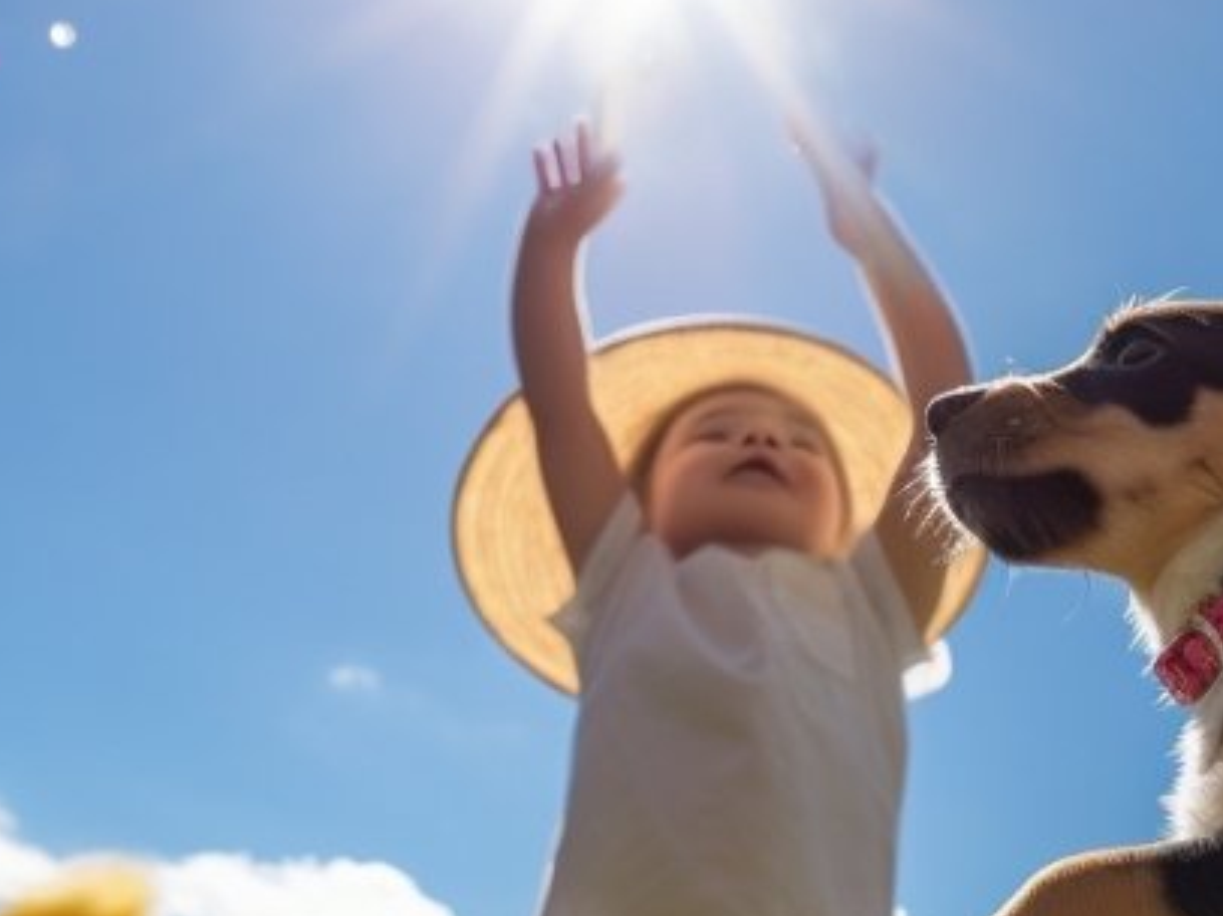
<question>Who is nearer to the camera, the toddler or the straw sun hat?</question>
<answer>The toddler sits closer.</answer>
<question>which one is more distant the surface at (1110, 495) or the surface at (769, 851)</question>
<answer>That's the surface at (769, 851).</answer>
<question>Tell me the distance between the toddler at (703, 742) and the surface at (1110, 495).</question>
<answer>About 0.47 metres.</answer>
